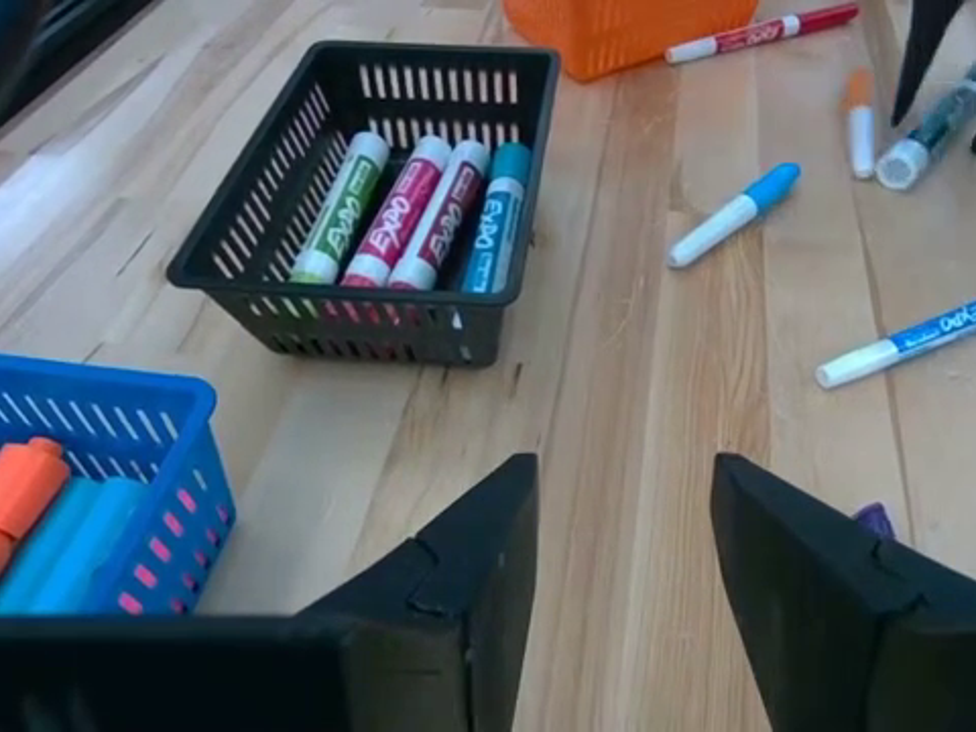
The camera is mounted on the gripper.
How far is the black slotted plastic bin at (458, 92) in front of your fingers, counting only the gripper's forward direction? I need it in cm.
22.9 cm.
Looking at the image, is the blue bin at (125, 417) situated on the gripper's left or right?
That's left.
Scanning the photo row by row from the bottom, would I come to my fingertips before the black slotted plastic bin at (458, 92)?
Yes.
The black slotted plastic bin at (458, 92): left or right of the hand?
Left for the black slotted plastic bin at (458, 92).
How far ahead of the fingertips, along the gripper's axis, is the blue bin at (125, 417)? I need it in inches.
Around 2.9 in to go.
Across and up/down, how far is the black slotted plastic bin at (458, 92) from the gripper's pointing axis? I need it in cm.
Shift 6.2 cm left and 7.3 cm up.
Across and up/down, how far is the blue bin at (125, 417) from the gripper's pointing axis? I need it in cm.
Move 13.8 cm left and 2.1 cm down.
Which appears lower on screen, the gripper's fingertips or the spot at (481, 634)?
In the image, the spot at (481, 634) appears lower than the gripper's fingertips.
